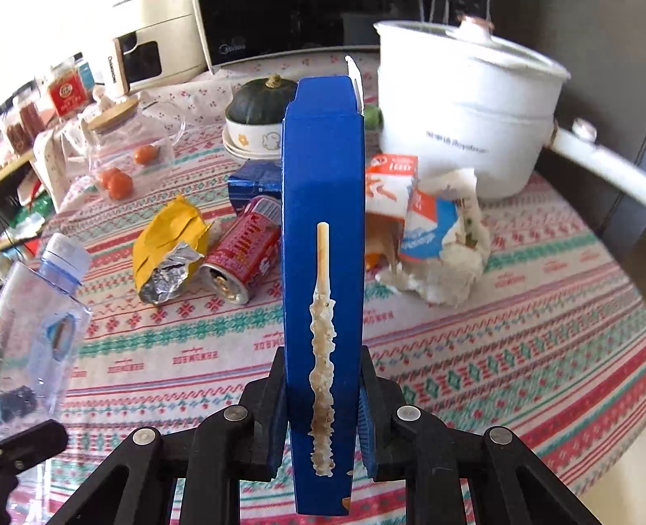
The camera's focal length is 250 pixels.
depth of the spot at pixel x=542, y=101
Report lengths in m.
Its depth is about 0.191 metres.
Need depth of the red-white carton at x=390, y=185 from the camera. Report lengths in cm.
I'd estimate 21.7 centimetres.
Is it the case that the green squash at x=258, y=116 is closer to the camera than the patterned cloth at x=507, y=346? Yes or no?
no
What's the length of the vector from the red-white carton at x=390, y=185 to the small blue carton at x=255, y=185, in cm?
The distance is about 12.2 centimetres.
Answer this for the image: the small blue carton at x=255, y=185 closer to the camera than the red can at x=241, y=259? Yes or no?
no
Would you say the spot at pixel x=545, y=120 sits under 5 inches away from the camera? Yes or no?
no
